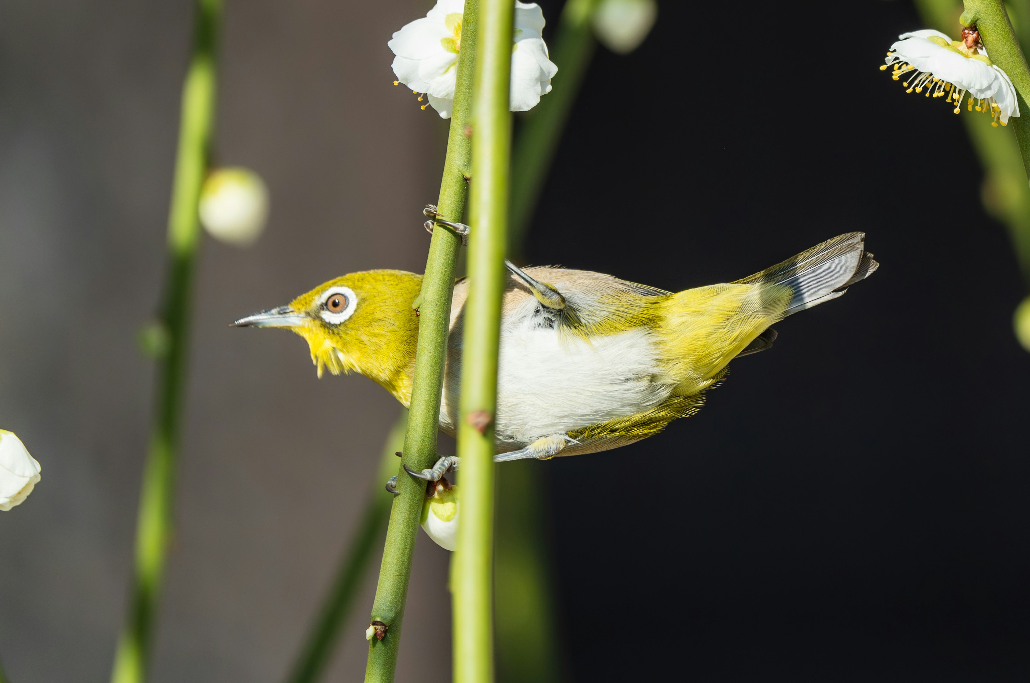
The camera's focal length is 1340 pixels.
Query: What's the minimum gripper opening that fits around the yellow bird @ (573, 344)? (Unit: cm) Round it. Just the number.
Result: 3
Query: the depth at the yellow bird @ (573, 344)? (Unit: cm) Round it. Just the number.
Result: 23
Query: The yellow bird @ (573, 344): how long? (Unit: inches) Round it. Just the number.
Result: 4
